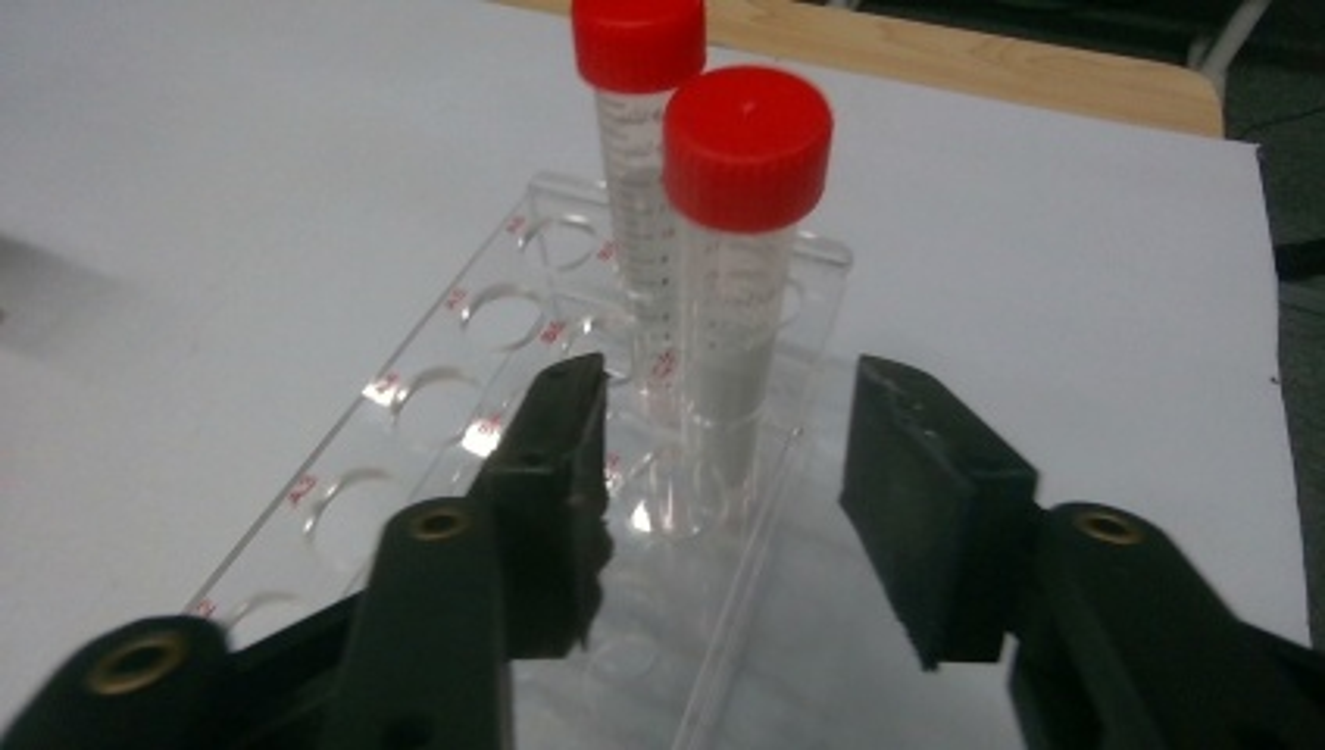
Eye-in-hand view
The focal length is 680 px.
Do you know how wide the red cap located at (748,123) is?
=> The width of the red cap located at (748,123) is 1.9 cm.
